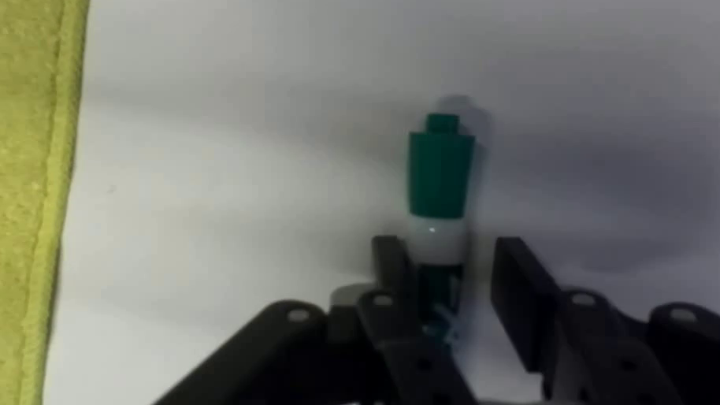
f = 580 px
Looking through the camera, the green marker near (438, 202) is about 6.4 inches away.
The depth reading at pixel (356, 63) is 6.7 inches.
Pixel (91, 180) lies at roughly 6.8 inches from the camera.
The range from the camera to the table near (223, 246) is 6.9 inches.
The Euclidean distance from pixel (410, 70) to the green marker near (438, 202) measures 1.6 inches.
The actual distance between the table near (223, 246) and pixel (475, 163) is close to 3.2 inches.
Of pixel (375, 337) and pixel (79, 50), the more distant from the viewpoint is pixel (79, 50).
